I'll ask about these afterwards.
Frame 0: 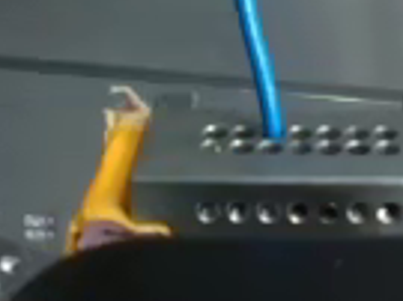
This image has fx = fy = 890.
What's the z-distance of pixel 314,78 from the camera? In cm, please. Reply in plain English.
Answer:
Roughly 25.3 centimetres.
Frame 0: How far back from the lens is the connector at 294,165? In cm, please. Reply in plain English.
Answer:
11.5 centimetres or so.
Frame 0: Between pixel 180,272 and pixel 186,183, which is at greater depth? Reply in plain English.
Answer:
Pixel 186,183 sits farther back.
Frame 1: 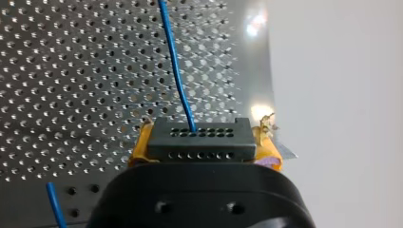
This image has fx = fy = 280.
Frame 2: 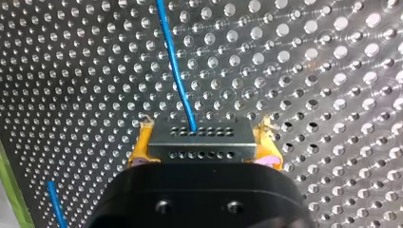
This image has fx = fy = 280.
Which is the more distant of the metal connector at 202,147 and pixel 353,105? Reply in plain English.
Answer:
Pixel 353,105 is further.
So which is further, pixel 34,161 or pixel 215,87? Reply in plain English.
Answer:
Pixel 34,161, I'd say.
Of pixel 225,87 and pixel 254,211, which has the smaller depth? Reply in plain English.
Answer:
That would be pixel 254,211.
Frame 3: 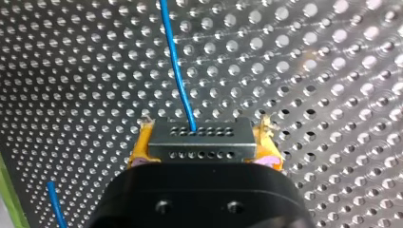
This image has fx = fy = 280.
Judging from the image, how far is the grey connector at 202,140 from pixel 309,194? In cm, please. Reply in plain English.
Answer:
It comes to 18.9 centimetres.
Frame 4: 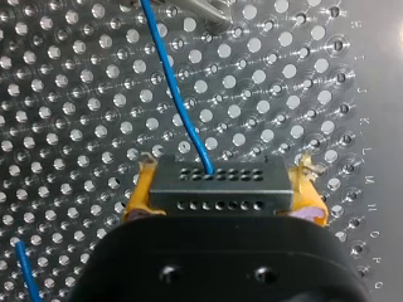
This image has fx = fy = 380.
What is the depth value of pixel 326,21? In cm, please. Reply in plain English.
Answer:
Somewhere near 23.4 centimetres.
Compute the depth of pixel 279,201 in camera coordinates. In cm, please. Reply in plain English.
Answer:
Roughly 11.5 centimetres from the viewpoint.
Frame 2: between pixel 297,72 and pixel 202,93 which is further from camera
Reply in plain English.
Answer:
Pixel 202,93 is farther.
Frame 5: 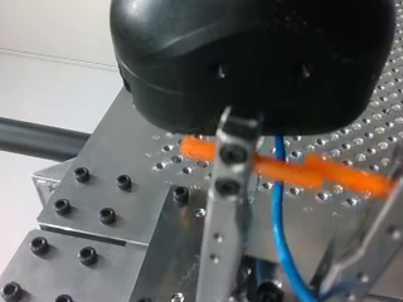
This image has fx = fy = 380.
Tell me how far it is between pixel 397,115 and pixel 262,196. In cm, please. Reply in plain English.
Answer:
Looks like 17.0 centimetres.
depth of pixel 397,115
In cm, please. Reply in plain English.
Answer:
35.1 centimetres from the camera.
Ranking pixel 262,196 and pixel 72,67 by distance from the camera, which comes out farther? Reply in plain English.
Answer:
That's pixel 72,67.
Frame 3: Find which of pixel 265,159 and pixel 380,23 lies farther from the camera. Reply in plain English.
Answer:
Probably pixel 380,23.
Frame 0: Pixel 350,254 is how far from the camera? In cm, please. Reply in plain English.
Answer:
Approximately 8.5 centimetres.
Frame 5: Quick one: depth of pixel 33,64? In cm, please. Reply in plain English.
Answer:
I'd estimate 159.6 centimetres.
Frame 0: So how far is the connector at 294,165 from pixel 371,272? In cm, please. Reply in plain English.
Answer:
Just about 3.4 centimetres.
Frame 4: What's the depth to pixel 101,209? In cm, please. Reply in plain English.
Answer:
Estimated at 30.1 centimetres.
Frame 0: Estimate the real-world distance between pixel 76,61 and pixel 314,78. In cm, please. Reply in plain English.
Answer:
7.8 centimetres
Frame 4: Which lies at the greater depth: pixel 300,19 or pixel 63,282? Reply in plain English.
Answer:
Pixel 63,282 sits farther back.
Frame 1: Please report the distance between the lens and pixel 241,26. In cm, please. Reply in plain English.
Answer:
Roughly 39.6 centimetres.
